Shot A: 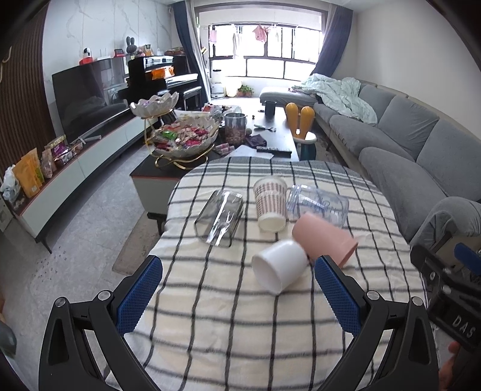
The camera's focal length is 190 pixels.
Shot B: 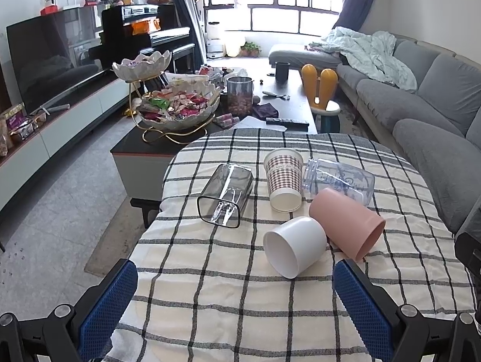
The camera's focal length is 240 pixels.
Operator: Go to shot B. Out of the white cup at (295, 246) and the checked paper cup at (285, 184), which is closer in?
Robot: The white cup
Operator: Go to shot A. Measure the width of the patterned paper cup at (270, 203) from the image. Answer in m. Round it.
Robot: Roughly 0.06 m
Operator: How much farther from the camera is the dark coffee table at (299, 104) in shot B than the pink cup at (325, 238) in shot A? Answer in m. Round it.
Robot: 0.74 m
